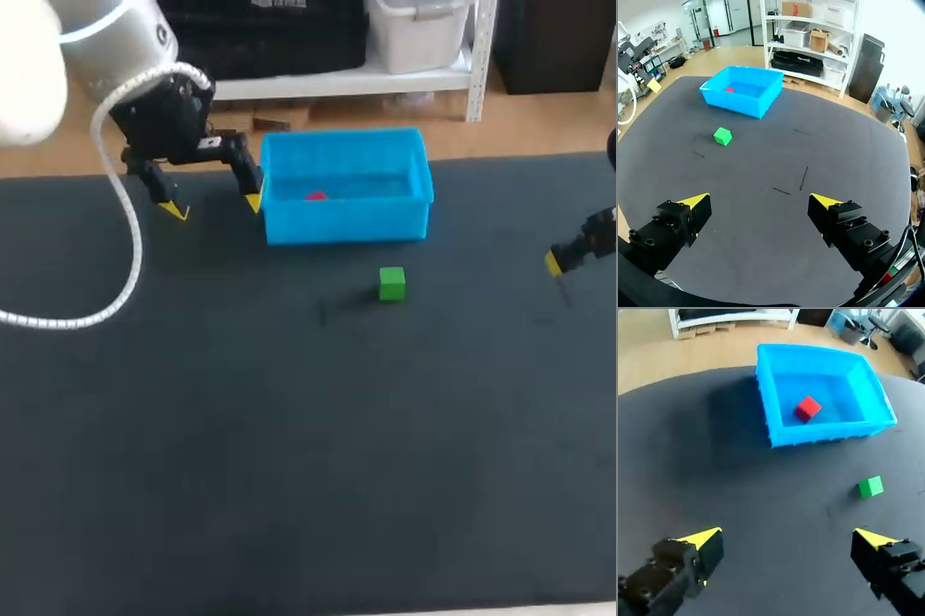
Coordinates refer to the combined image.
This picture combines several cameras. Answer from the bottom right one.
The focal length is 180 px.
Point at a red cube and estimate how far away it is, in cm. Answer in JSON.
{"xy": [806, 408], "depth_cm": 27.2}
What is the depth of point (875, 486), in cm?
27.7
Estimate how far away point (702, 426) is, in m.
0.258
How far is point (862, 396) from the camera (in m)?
0.334
